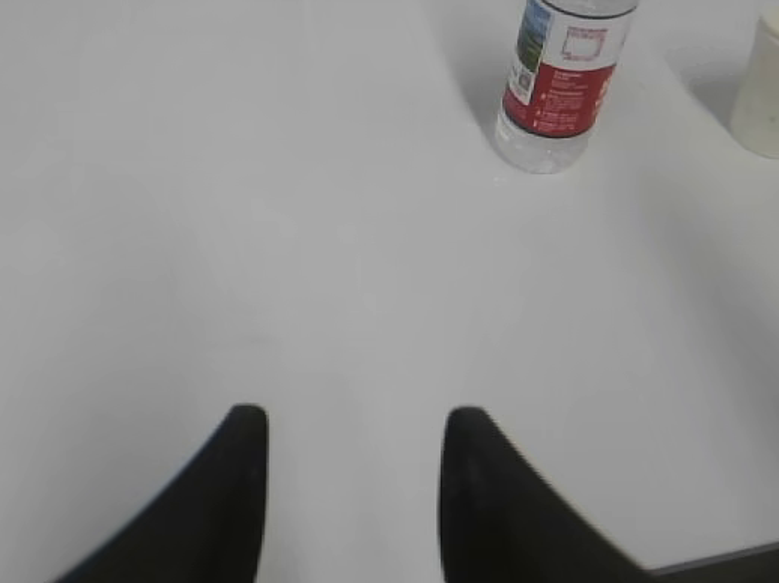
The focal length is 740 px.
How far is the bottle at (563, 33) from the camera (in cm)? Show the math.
Physical size ≈ 5.8 cm
Opposite edges: (521, 22), (621, 48)
Apparent size = √((621 - 521)² + (48 - 22)²) = 103 px
Distance from the camera = focal length · physical size / apparent size = 740 · 5.8 / 103 = 41.7 cm
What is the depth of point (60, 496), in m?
0.344
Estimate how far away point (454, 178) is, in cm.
48.4
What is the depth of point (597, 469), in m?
0.353
